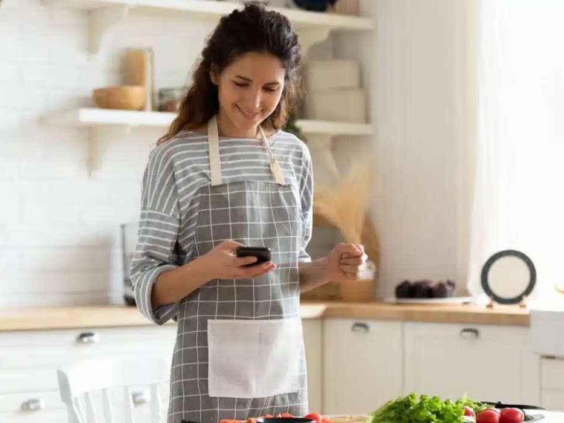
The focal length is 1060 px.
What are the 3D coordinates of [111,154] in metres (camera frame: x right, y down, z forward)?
(-0.68, -0.23, 4.20)

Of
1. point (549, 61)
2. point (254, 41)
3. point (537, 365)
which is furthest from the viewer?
point (549, 61)

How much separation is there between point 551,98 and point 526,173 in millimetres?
299

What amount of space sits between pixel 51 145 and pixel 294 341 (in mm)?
2131

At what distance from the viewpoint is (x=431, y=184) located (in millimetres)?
4382

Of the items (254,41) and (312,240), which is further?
(312,240)

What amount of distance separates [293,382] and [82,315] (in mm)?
1412

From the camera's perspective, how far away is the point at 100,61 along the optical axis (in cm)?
419

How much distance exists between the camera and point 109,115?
390 cm

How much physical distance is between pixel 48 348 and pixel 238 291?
1435mm

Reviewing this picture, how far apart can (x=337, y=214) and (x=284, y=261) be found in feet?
6.80

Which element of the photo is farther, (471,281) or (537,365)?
(471,281)

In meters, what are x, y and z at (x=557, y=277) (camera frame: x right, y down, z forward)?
(1.03, 0.25, 3.97)

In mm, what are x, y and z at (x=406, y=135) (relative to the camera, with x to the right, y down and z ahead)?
(528, -321, 4482)

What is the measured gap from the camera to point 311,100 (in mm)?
4608

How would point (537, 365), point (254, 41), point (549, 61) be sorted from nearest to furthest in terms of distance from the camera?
point (254, 41)
point (537, 365)
point (549, 61)

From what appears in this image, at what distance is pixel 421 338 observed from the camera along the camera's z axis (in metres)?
3.71

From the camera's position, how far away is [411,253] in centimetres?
442

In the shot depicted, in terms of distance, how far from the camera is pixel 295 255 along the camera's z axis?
2.24 m

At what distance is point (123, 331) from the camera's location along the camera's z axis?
3.55 metres

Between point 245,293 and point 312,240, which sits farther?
point 312,240

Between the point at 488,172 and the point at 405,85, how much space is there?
61 centimetres

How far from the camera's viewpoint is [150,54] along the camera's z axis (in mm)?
4172
